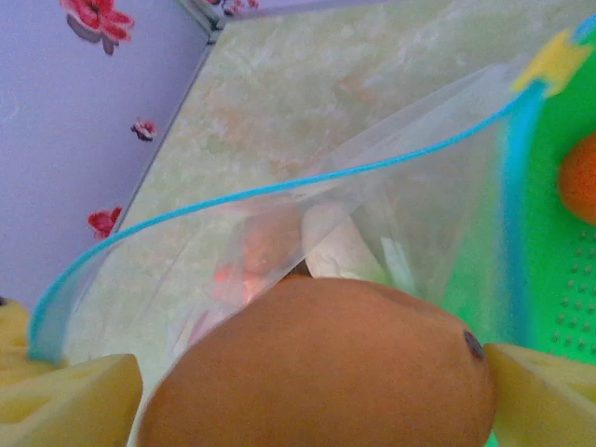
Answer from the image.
Input: At a constant speed, which of the orange at (579, 177) or the potato at (317, 354) would the camera reach sooner if heading straight for it?
Output: The potato.
Input: If this were one lens of a stereo pair, which would show the smaller disparity between left and right images: the orange at (579, 177) or the potato at (317, 354)?
Output: The orange.
Input: For an observer opposite the camera and looking at it, does the potato at (317, 354) appear to the left of the orange at (579, 177)?
Output: No.
Input: To push the orange at (579, 177) off the farther of the photo's left and right edges, which side of it do I poke, right or left?
Output: Right.
